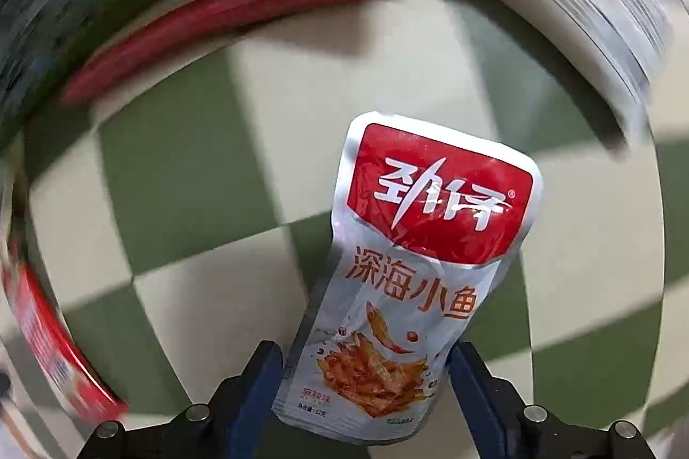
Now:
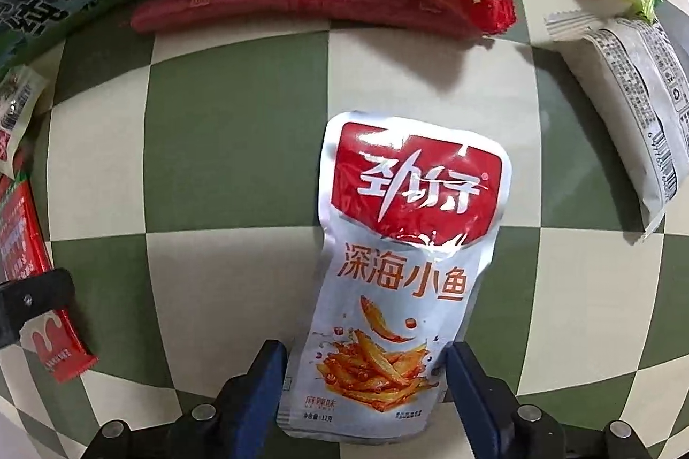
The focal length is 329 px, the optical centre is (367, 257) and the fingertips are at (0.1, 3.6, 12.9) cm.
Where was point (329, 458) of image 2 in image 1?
[354, 452]
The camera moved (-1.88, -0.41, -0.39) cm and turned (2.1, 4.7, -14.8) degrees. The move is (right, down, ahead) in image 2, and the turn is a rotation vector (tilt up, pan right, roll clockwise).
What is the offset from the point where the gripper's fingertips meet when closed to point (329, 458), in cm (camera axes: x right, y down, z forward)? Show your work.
Same point in image 1: (354, 452)
Lens distortion: large, but it mostly cancels out here
Corrected for the turn = (354, 452) rotated by (-2.1, -4.7, 14.8) degrees = (274, 457)
Parallax in x = 274 - 329 = -55 px
Pixels from centre = 274 - 367 = -93 px
Depth = (focal length * move right - pixels from centre * move ahead) / parallax = (329 * (-1.88) - (-93) * (-0.39)) / (-55) = (-618.52 - 36.27) / (-55) = -654.79 / (-55) = 11.9 cm
Right of the camera: about -1.6 cm
Down from the camera: about 8.4 cm
Offset = (right, down, depth) - fingertips = (-1.6, 8.4, 11.9) - (0.1, 3.6, 12.9) = (-1.7, 4.8, -1.0) cm
Between the fingers? no
